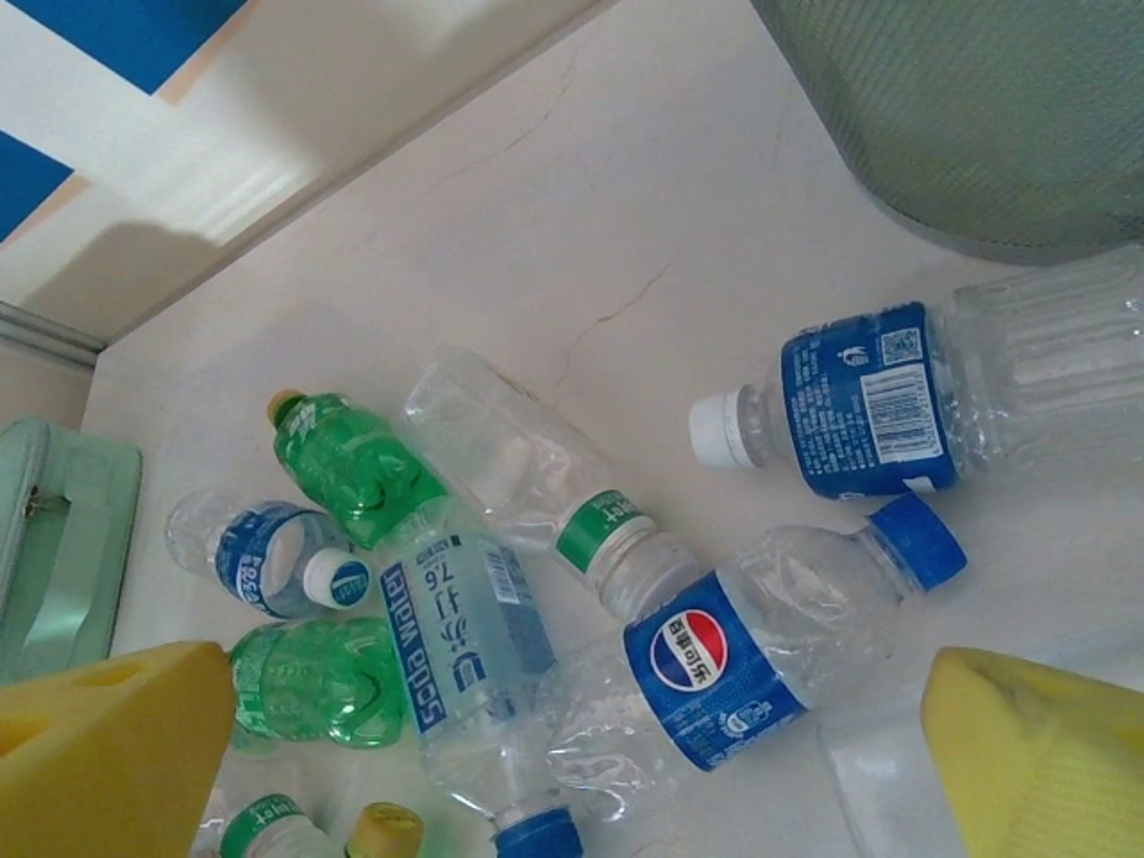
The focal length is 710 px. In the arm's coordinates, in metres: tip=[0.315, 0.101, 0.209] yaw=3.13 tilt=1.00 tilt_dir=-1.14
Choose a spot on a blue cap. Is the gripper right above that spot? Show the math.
Blue cap: at (907, 526)
Where the gripper would land: (888, 708)
Offset right in the image ~ 0.021 m
Offset up in the image ~ 0.053 m
Image right, in the arm's axes = (cos(yaw), sin(yaw)) = (cos(3.13), sin(3.13)) = (-1.000, 0.012)
Image up, in the arm's axes = (-sin(yaw), cos(yaw)) = (-0.012, -1.000)
Move = offset right * image right + offset up * image up = 0.021 * (-1.000, 0.012) + 0.053 * (-0.012, -1.000) = (-0.022, -0.053) m
Goal = tip + move = (0.315, 0.101) + (-0.022, -0.053) = (0.293, 0.048) m
Distance to move = sqrt((-0.022)**2 + (-0.053)**2) = 0.057 m
Lined up (within 0.02 m)? 0.057 >= 0.02, so no
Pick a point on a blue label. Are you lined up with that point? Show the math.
Blue label: at (712, 689)
Where the gripper would land: (888, 708)
Offset right in the image ~ -0.042 m
Offset up in the image ~ 0.005 m
Image right, in the arm's axes = (cos(yaw), sin(yaw)) = (cos(3.13), sin(3.13)) = (-1.000, 0.012)
Image up, in the arm's axes = (-sin(yaw), cos(yaw)) = (-0.012, -1.000)
Move = offset right * image right + offset up * image up = -0.042 * (-1.000, 0.012) + 0.005 * (-0.012, -1.000) = (0.042, -0.006) m
Goal = tip + move = (0.315, 0.101) + (0.042, -0.006) = (0.357, 0.095) m
Distance to move = sqrt(0.042**2 + (-0.006)**2) = 0.042 m
Lined up (within 0.02 m)? 0.042 >= 0.02, so no
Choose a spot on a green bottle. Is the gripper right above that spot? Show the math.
Green bottle: at (340, 451)
Where the gripper would land: (888, 708)
Offset right in the image ~ -0.243 m
Offset up in the image ~ 0.128 m
Image right, in the arm's axes = (cos(yaw), sin(yaw)) = (cos(3.13), sin(3.13)) = (-1.000, 0.012)
Image up, in the arm's axes = (-sin(yaw), cos(yaw)) = (-0.012, -1.000)
Move = offset right * image right + offset up * image up = -0.243 * (-1.000, 0.012) + 0.128 * (-0.012, -1.000) = (0.241, -0.131) m
Goal = tip + move = (0.315, 0.101) + (0.241, -0.131) = (0.556, -0.030) m
Distance to move = sqrt(0.241**2 + (-0.131)**2) = 0.274 m
Lined up (within 0.02 m)? 0.274 >= 0.02, so no
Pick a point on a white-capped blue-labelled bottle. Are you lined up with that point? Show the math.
White-capped blue-labelled bottle: at (1014, 376)
Where the gripper would land: (888, 708)
Offset right in the image ~ 0.060 m
Offset up in the image ~ 0.088 m
Image right, in the arm's axes = (cos(yaw), sin(yaw)) = (cos(3.13), sin(3.13)) = (-1.000, 0.012)
Image up, in the arm's axes = (-sin(yaw), cos(yaw)) = (-0.012, -1.000)
Move = offset right * image right + offset up * image up = 0.060 * (-1.000, 0.012) + 0.088 * (-0.012, -1.000) = (-0.061, -0.087) m
Goal = tip + move = (0.315, 0.101) + (-0.061, -0.087) = (0.254, 0.014) m
Distance to move = sqrt((-0.061)**2 + (-0.087)**2) = 0.106 m
Lined up (within 0.02 m)? 0.106 >= 0.02, so no
